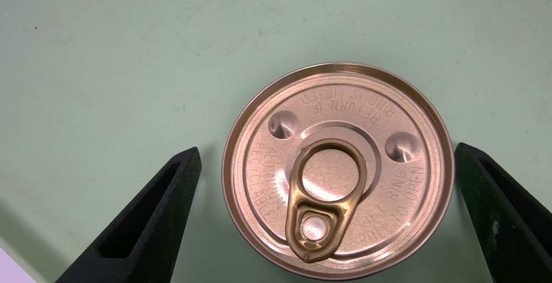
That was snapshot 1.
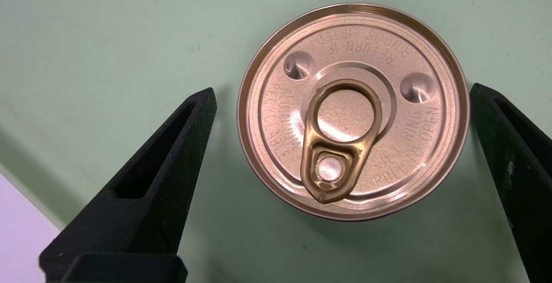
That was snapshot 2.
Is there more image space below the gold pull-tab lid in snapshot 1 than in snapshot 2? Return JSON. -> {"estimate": "no"}
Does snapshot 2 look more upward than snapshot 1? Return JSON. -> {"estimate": "no"}
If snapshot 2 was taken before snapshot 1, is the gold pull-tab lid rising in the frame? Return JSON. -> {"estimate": "no"}
